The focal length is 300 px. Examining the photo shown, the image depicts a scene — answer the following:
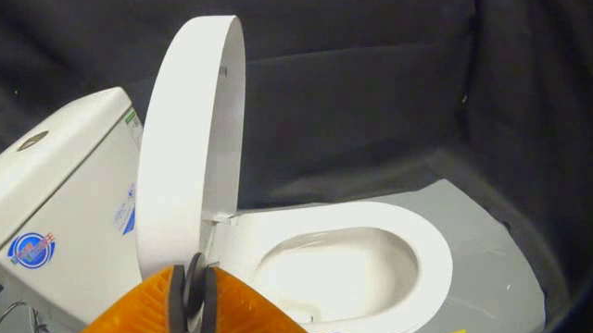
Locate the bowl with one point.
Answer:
[335, 273]

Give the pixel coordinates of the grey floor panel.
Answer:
[493,287]

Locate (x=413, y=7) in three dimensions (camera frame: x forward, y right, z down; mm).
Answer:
(737, 392, -500)

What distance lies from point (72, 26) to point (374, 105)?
97.1 centimetres

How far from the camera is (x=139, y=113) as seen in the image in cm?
84.1

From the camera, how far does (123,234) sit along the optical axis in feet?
1.17

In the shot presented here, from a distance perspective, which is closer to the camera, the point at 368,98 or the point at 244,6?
the point at 244,6

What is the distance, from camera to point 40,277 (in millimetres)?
198

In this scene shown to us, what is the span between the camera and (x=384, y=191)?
1.17 meters

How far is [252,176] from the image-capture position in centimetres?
107.1

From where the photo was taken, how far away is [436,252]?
40.9cm

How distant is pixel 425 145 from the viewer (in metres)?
1.08

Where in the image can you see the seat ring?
[410,240]

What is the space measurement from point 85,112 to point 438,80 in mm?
995

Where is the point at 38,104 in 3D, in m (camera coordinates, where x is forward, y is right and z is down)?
(0.757, -0.884, -0.242)

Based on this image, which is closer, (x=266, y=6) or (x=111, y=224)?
(x=111, y=224)

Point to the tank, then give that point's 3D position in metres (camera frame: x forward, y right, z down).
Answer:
[39,185], at (0.217, -0.244, 0.028)

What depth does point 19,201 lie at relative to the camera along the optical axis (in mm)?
188

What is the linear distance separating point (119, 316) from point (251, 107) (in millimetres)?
849

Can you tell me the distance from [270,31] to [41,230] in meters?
0.74

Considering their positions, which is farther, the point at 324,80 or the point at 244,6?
the point at 324,80
